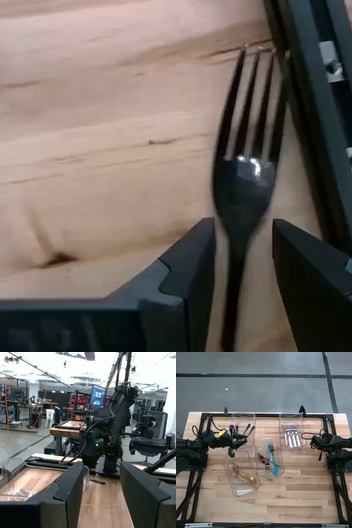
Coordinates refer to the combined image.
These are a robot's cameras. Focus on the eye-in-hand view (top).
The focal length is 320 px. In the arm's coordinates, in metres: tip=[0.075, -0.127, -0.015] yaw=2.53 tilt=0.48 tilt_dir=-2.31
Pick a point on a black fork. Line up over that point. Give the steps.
Black fork: at (246, 186)
Spot straight below the gripper: (246, 229)
Error right in the image ≈ 0.000 m
Error up in the image ≈ 0.015 m
Image right, in the arm's axes = (cos(yaw), sin(yaw)) = (cos(2.53), sin(2.53)) = (-0.819, 0.574)
Image up, in the arm's axes = (-sin(yaw), cos(yaw)) = (-0.574, -0.819)
Move = error right × image right + error up × image up = 0.000 × (-0.819, 0.574) + 0.015 × (-0.574, -0.819) = (-0.009, -0.012) m
New position = tip + move = (0.075, -0.127) + (-0.009, -0.012) = (0.066, -0.139) m
Length of the move = √((-0.009)² + (-0.012)²) = 0.015 m
Lined up to begin with (within 0.02 m)? 0.015 < 0.02, so yes
